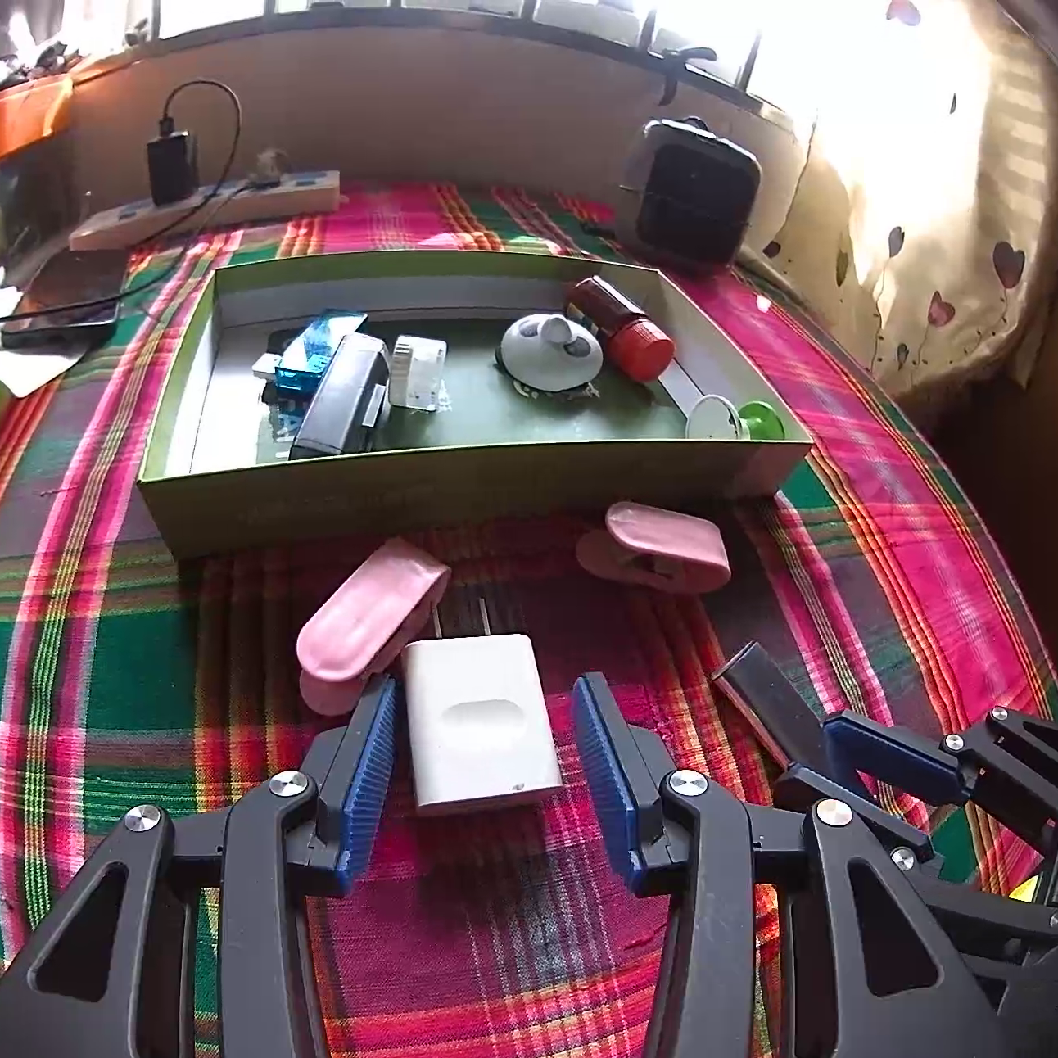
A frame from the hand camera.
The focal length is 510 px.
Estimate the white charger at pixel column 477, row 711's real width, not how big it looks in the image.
My estimate is 0.031 m.
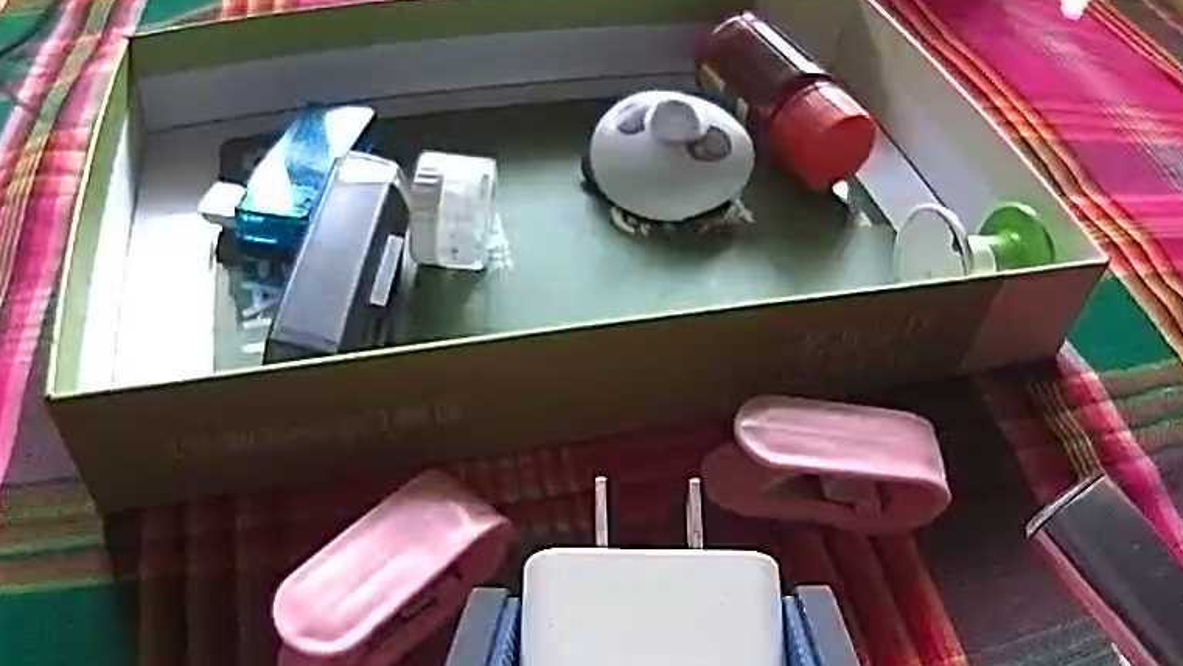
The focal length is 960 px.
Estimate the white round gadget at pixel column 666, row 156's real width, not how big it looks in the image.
My estimate is 0.045 m.
